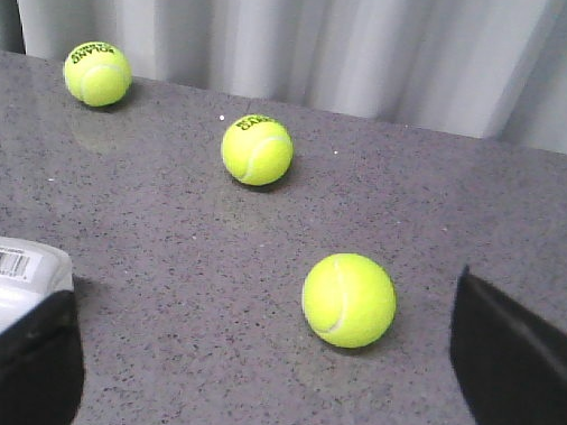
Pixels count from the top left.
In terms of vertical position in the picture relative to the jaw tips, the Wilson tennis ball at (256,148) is further up.
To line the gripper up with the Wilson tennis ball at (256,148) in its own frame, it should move 0.006m left and 0.085m down.
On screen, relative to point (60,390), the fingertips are higher.
